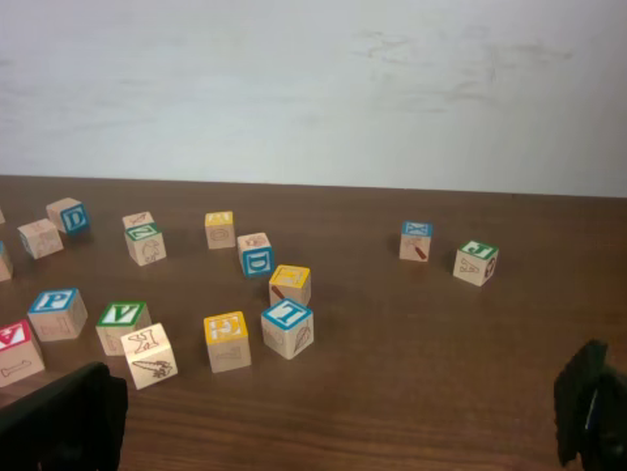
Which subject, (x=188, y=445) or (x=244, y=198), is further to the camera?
(x=244, y=198)

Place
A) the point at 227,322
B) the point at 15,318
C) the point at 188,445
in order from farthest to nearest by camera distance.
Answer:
the point at 15,318 → the point at 227,322 → the point at 188,445

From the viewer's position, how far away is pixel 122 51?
1.913ft

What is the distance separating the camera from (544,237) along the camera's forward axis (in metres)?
0.499

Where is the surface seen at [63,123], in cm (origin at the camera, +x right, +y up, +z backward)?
(-38.1, 17.1, -64.7)

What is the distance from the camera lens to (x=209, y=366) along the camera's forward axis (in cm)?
33.0

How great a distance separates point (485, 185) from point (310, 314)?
39.9cm

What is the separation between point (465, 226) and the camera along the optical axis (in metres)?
0.523

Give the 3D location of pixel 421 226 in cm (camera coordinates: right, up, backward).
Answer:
(11.7, 0.9, -45.9)

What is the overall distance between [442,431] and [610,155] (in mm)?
496

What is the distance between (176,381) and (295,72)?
41.9 cm

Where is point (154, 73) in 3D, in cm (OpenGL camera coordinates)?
(-22.2, 22.6, -59.3)

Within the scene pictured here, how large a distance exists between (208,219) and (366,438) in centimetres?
30.2

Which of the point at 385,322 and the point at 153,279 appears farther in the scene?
the point at 153,279

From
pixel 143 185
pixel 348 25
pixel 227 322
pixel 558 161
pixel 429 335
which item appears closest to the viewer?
pixel 227 322

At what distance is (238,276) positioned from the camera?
43.6 cm

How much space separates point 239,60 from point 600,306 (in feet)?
1.665

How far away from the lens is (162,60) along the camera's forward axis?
0.582m

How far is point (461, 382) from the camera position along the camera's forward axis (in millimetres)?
310

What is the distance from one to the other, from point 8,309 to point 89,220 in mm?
180

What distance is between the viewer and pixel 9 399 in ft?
1.003

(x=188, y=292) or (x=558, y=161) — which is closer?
(x=188, y=292)

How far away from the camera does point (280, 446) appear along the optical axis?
0.270m
